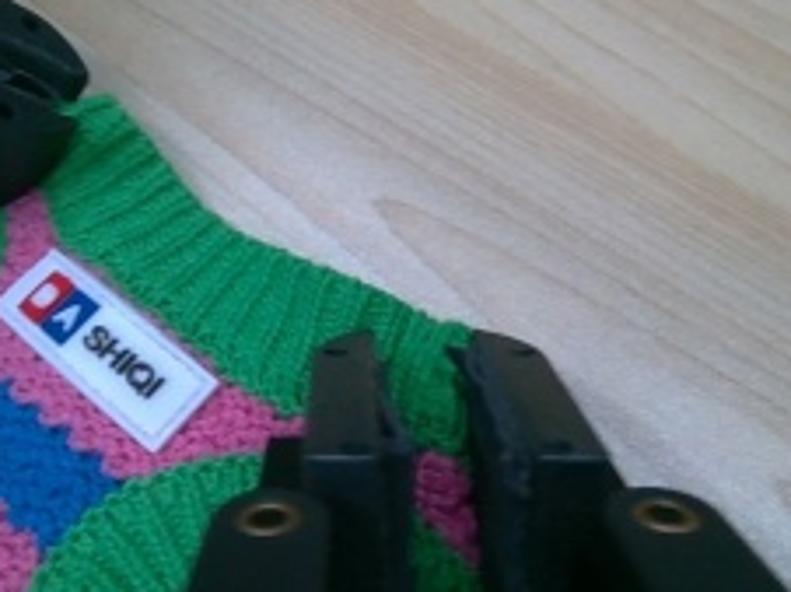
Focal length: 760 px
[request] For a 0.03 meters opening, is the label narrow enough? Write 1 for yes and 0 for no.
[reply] 1
